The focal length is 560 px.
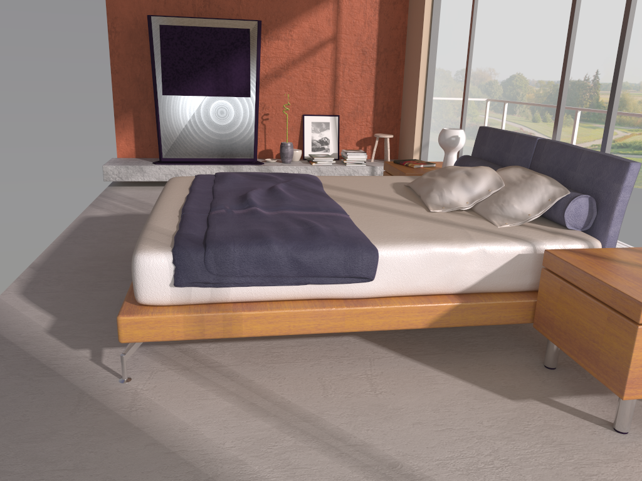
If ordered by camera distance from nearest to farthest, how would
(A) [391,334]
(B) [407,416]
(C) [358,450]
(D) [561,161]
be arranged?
(C) [358,450]
(B) [407,416]
(A) [391,334]
(D) [561,161]

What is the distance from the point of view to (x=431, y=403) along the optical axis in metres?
2.31

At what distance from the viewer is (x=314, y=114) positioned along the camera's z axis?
6.89 m

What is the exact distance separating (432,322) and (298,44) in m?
4.94

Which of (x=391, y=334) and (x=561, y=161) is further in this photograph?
(x=561, y=161)

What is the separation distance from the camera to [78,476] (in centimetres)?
183

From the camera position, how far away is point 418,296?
2617 millimetres

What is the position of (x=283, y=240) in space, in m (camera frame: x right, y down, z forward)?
(-0.17, 0.00, 2.43)

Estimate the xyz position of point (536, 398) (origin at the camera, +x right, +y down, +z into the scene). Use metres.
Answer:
(0.92, 0.67, 2.37)

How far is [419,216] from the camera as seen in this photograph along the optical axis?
304 cm

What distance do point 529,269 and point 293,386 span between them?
1241 mm

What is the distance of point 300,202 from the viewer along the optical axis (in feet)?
10.3

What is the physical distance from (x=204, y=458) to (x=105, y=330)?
120cm

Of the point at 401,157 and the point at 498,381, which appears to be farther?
the point at 401,157

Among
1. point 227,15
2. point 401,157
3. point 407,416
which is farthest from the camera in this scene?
point 401,157

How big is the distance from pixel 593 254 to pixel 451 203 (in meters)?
0.91

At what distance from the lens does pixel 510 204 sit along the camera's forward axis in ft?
9.78

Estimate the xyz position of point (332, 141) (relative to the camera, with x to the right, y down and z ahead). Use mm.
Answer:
(145, -1236, 6960)

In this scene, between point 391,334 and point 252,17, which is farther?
point 252,17

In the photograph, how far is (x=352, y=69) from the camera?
6814 mm

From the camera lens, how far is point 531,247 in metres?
2.63

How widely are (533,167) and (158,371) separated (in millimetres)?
2495

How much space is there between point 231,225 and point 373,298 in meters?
0.75
